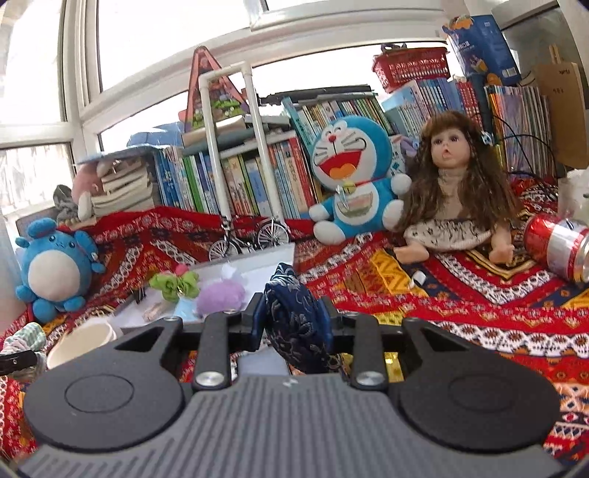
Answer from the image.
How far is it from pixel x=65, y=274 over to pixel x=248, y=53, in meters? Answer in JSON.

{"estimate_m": 0.783}

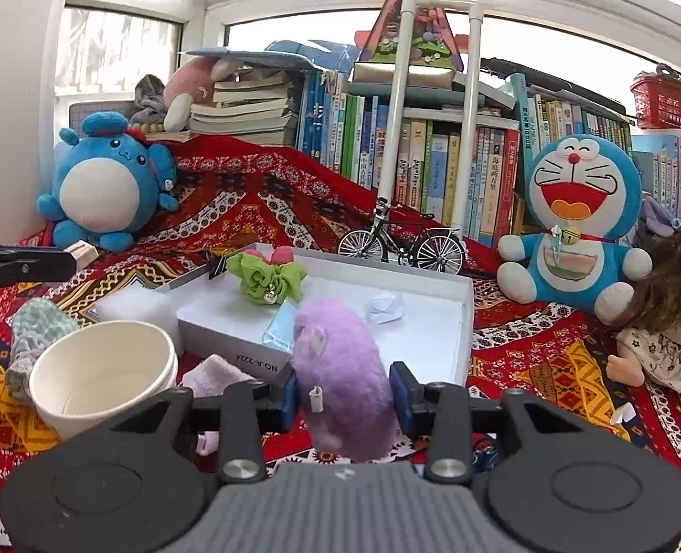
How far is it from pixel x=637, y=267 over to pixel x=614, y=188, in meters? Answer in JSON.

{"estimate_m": 0.098}

